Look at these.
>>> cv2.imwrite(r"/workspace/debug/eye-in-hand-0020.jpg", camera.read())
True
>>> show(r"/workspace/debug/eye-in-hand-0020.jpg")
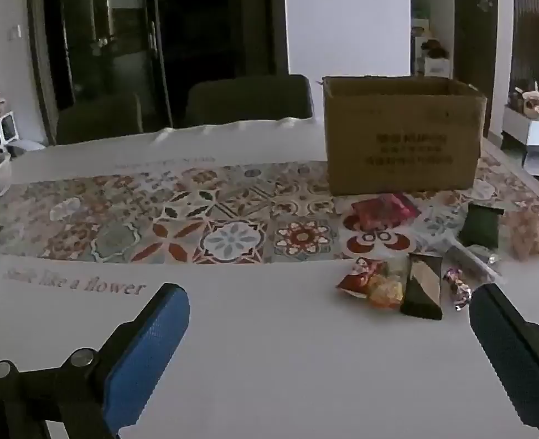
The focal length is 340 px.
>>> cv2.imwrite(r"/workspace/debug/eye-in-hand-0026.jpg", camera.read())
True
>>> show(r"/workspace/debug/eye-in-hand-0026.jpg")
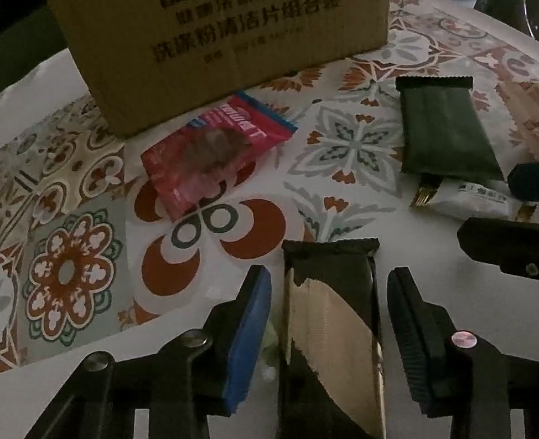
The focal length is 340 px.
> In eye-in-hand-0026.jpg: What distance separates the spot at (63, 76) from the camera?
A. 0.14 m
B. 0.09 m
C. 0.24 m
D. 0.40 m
D.
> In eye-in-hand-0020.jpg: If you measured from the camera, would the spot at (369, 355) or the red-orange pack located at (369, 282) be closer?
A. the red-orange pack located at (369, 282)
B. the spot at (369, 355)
B.
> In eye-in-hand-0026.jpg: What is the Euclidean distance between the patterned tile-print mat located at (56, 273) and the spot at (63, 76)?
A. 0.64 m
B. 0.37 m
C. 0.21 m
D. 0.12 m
B.
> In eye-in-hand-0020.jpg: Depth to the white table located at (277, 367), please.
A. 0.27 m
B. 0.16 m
A.
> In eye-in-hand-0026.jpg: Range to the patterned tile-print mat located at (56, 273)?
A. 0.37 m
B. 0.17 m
B.
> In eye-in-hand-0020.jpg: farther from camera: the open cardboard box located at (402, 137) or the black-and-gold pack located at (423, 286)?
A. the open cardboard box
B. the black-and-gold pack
A.
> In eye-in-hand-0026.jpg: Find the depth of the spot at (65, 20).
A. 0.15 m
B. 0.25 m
A.
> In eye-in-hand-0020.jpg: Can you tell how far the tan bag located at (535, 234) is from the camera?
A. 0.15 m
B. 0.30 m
B.
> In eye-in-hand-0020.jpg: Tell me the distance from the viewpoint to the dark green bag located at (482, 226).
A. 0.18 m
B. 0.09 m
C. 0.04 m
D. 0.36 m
D.
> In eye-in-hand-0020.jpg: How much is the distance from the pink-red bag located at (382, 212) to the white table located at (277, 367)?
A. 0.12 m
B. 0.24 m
B.
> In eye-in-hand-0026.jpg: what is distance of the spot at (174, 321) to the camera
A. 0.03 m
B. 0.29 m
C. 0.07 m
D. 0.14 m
D.
